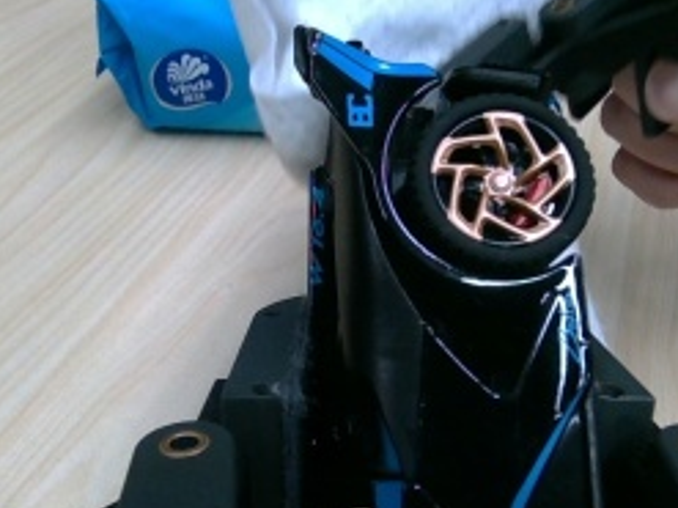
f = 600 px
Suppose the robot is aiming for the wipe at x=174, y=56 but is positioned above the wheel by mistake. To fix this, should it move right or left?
left

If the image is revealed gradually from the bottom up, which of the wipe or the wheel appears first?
the wheel

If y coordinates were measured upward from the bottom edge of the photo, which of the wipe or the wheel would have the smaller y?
the wheel

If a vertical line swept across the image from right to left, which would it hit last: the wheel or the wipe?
the wipe

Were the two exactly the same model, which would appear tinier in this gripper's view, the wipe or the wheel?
the wipe

